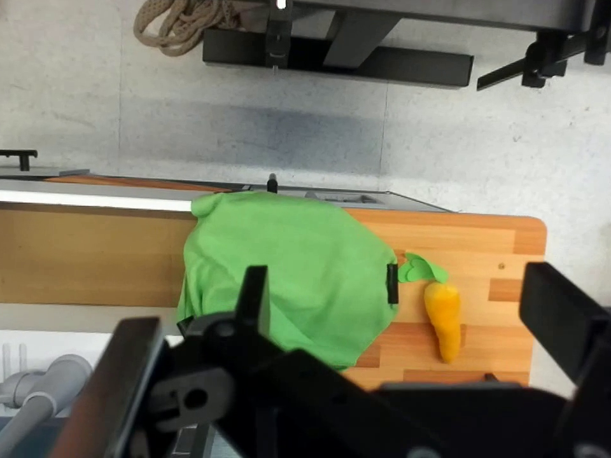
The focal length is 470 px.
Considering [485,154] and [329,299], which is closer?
[329,299]

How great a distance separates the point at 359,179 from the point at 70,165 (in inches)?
26.71

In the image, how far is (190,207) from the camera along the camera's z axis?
560mm

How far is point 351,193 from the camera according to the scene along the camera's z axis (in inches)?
41.25

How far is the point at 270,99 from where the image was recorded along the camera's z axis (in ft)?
3.559

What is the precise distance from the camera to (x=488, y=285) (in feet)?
1.882

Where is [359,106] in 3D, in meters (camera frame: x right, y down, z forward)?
(0.127, -0.286, 1.088)

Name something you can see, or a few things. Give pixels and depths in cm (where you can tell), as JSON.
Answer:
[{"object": "yellow carrot", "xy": [445, 319], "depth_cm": 53.7}, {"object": "wooden counter", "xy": [478, 241], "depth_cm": 56.5}, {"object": "green cloth", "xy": [306, 261], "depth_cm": 55.6}, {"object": "dark table", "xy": [484, 12]}, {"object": "white sink", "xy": [63, 196], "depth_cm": 55.7}, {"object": "grey tap", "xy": [69, 375], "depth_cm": 55.1}]

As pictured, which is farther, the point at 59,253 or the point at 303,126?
the point at 303,126

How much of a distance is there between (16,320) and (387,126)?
824 millimetres

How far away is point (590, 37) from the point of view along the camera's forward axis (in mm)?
369

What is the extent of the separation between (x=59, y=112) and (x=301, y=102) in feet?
1.817

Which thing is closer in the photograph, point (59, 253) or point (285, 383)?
point (285, 383)

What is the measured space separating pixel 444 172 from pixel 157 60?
0.712 meters

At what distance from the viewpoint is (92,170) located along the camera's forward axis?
111.3cm

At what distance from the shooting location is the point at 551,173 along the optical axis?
43.65 inches

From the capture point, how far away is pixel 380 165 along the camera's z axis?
1103 millimetres

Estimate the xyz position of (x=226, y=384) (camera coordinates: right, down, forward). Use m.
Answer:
(-0.019, 0.037, 0.112)
